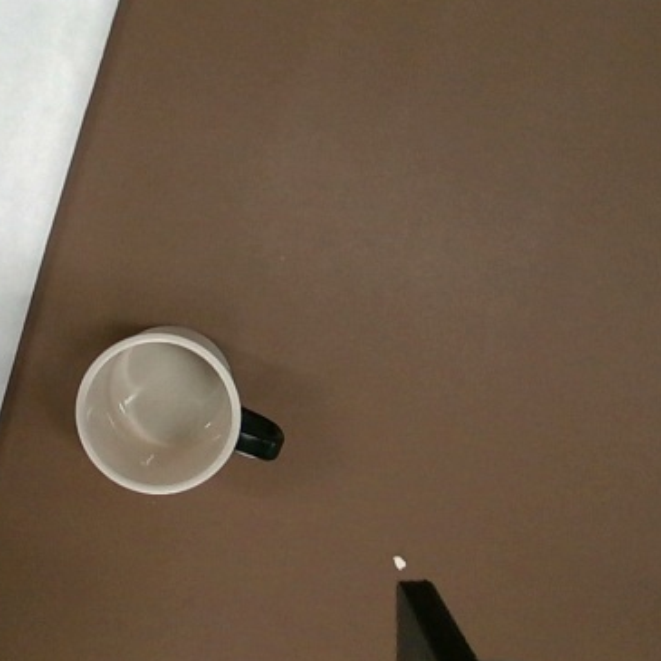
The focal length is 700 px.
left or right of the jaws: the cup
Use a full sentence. The side of the gripper that the cup is on is the left.
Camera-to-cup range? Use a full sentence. The cup sits 49.3 cm from the camera.
